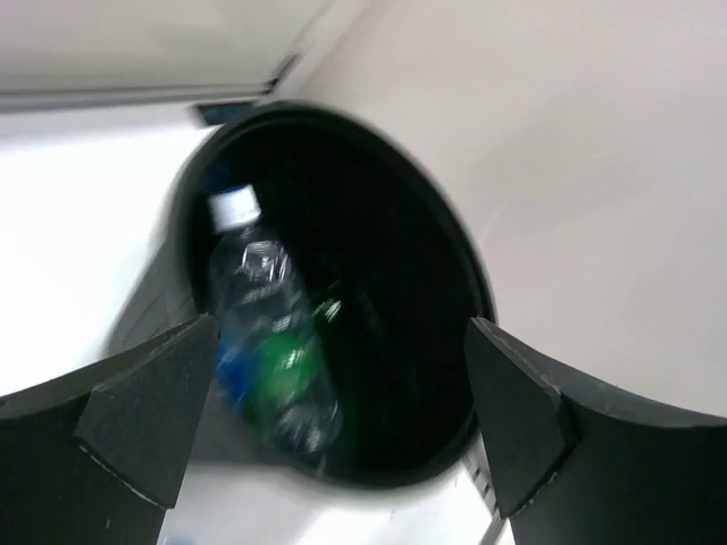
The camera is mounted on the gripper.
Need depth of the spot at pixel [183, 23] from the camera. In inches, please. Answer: 18.3 inches
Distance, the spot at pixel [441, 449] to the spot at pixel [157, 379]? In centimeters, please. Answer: 21.3 centimeters
